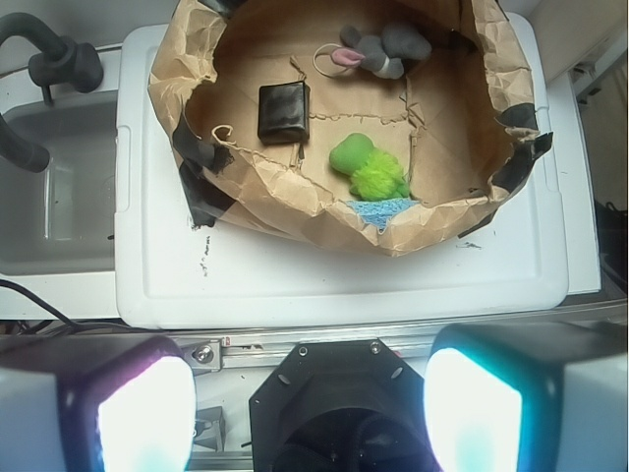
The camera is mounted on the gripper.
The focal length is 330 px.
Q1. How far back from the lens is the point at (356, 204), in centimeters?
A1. about 27.5 cm

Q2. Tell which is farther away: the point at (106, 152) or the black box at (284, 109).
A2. the point at (106, 152)

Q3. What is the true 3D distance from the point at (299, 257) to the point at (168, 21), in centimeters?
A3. about 26.6 cm

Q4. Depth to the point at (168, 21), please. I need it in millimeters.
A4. about 305 mm

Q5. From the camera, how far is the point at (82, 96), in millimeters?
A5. about 318 mm

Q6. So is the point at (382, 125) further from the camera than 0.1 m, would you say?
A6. yes

